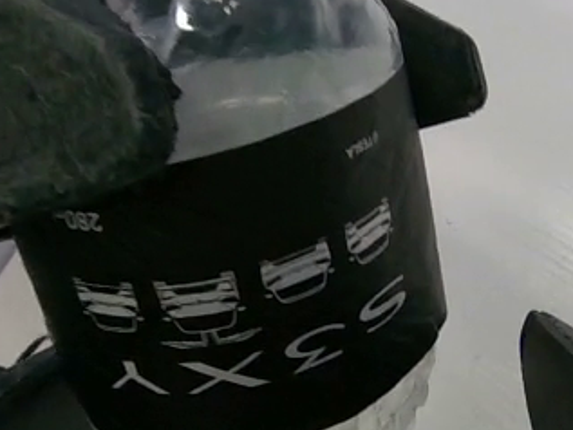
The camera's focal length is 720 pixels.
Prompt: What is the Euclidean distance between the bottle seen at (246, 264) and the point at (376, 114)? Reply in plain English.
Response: Around 25 millimeters, point to point.

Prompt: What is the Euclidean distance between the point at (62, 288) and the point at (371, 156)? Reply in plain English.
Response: Around 44 millimeters, point to point.

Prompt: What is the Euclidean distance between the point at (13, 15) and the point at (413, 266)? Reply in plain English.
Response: Around 61 millimeters, point to point.

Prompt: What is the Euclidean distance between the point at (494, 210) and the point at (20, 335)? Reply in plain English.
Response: Around 461 millimeters, point to point.

